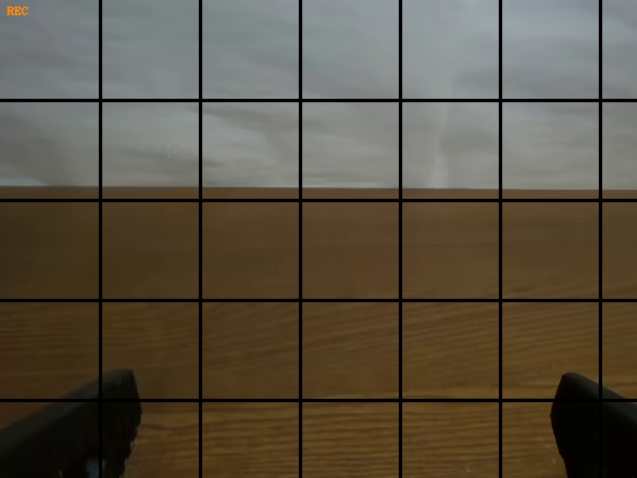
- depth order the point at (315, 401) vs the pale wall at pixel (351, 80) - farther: The pale wall at pixel (351, 80)
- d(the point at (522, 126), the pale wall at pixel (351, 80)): 27.3 centimeters
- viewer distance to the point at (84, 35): 51.9 centimeters
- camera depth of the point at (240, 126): 59.4 centimeters
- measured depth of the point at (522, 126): 63.2 centimeters
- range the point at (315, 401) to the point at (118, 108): 45.9 centimeters
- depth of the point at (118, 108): 56.4 centimeters
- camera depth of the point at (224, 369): 32.8 centimeters
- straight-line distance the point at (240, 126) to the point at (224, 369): 36.7 centimeters
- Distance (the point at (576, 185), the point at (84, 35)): 74.1 centimeters
